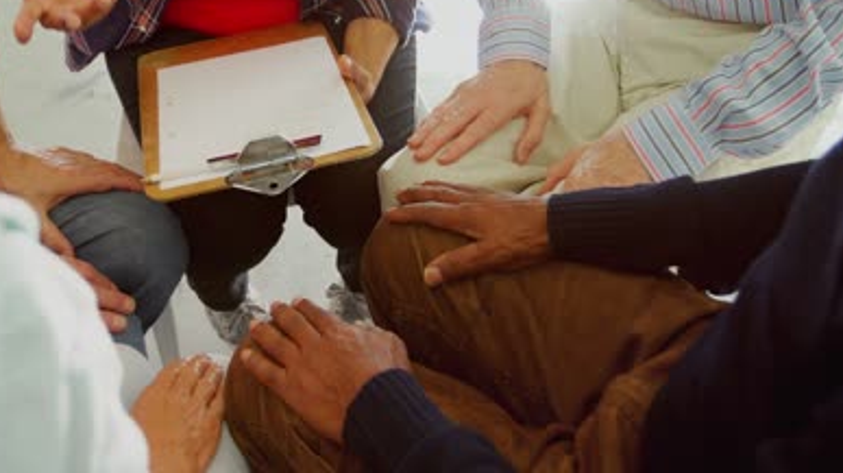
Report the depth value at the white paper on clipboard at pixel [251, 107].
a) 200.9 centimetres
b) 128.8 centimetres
b) 128.8 centimetres
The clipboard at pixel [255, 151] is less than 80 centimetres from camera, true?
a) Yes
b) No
b) No
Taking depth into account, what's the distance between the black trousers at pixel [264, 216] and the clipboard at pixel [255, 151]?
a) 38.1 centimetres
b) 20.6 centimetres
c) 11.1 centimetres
b) 20.6 centimetres
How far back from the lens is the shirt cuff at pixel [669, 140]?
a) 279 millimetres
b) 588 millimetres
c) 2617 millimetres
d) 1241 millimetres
d) 1241 millimetres
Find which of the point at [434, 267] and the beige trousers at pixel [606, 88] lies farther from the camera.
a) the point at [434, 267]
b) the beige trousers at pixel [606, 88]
b) the beige trousers at pixel [606, 88]
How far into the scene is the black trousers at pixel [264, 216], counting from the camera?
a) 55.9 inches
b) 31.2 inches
a) 55.9 inches
